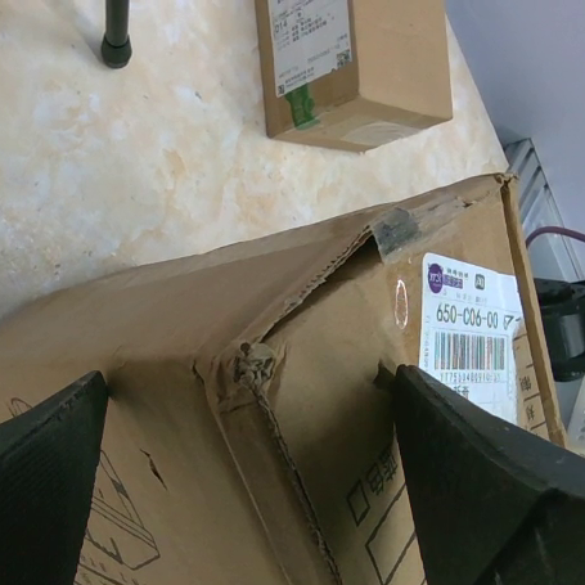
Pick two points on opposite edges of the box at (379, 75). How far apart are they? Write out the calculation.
Actual span: about 14.7 cm
Edge pixels: (262, 75), (449, 75)
Apparent span = 449 - 262 = 187 px
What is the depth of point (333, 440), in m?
0.124
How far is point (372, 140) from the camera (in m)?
0.474
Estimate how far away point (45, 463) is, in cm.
10.1
